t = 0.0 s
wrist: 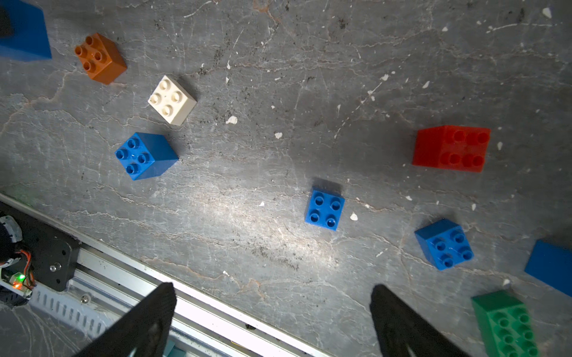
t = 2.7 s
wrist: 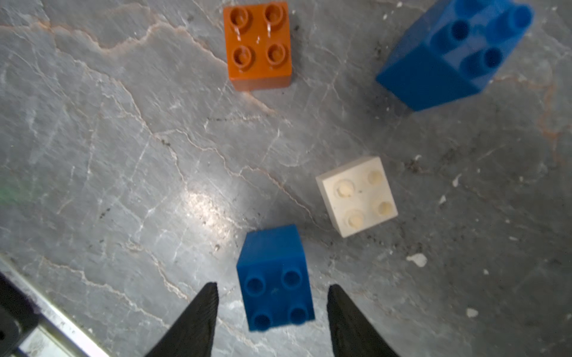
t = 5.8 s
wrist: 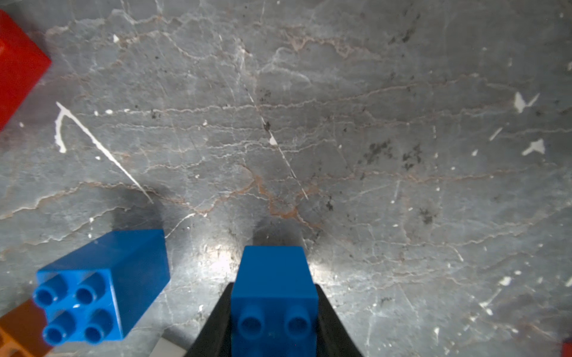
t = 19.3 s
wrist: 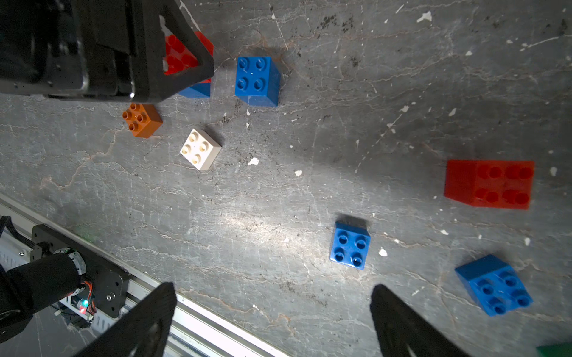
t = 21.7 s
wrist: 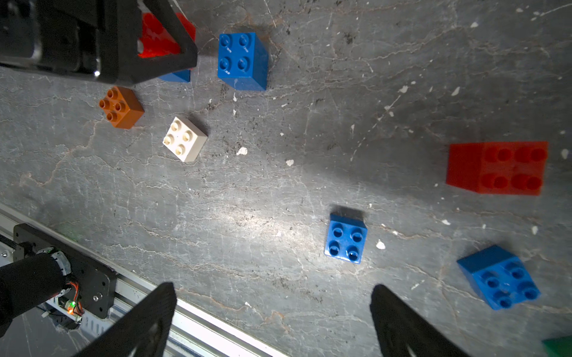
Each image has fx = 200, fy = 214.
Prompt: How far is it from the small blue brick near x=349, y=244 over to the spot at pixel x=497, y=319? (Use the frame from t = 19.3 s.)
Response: As the crow flies, the small blue brick near x=349, y=244 to the spot at pixel x=497, y=319 is 14.4 centimetres.

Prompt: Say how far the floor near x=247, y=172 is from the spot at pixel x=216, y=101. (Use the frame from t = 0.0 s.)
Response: Taking depth into account, the floor near x=247, y=172 and the spot at pixel x=216, y=101 are 7.7 centimetres apart.

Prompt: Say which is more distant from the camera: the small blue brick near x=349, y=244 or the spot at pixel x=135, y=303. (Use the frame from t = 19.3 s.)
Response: Of the small blue brick near x=349, y=244 and the spot at pixel x=135, y=303, the more remote from the camera is the spot at pixel x=135, y=303.

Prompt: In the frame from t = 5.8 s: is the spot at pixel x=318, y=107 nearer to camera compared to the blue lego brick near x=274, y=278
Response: No

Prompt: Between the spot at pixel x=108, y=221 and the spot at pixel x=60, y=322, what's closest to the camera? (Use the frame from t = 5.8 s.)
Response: Of the spot at pixel x=108, y=221 and the spot at pixel x=60, y=322, the lower depth value goes to the spot at pixel x=60, y=322.

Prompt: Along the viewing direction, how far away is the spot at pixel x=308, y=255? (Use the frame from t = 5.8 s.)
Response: Looking through the camera, the spot at pixel x=308, y=255 is about 11.5 centimetres away.

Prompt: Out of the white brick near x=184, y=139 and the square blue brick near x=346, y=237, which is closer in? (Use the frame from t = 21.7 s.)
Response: Between the white brick near x=184, y=139 and the square blue brick near x=346, y=237, the one closer to the camera is the square blue brick.

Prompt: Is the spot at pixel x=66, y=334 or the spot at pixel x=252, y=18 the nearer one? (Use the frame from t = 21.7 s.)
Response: Between the spot at pixel x=66, y=334 and the spot at pixel x=252, y=18, the one closer to the camera is the spot at pixel x=252, y=18.

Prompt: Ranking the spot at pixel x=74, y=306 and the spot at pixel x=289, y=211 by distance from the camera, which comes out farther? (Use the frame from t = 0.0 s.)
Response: Comparing how far the spot at pixel x=74, y=306 and the spot at pixel x=289, y=211 are from the camera, the farther is the spot at pixel x=74, y=306.

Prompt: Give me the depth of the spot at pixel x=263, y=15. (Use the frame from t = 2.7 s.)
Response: The depth at the spot at pixel x=263, y=15 is 8.8 centimetres.

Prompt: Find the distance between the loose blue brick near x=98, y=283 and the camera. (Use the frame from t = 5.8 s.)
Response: The loose blue brick near x=98, y=283 has a depth from the camera of 8.0 centimetres.

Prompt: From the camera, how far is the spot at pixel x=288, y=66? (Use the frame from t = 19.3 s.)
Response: The spot at pixel x=288, y=66 is at a depth of 20.9 centimetres.

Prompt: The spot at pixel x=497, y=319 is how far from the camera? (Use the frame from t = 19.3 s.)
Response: The camera's distance to the spot at pixel x=497, y=319 comes out to 18.0 centimetres.

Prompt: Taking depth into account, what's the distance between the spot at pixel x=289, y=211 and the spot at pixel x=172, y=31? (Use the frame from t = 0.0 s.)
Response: The spot at pixel x=289, y=211 and the spot at pixel x=172, y=31 sit about 21.4 centimetres from each other.

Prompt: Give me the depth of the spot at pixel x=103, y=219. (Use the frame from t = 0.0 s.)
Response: Along the camera's viewing axis, the spot at pixel x=103, y=219 is 24.6 centimetres out.

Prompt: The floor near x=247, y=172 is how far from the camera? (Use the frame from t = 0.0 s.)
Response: Relative to the camera, the floor near x=247, y=172 sits at a depth of 21.7 centimetres.

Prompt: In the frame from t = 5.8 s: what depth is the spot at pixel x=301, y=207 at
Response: From where the picture was taken, the spot at pixel x=301, y=207 is about 11.1 centimetres away.

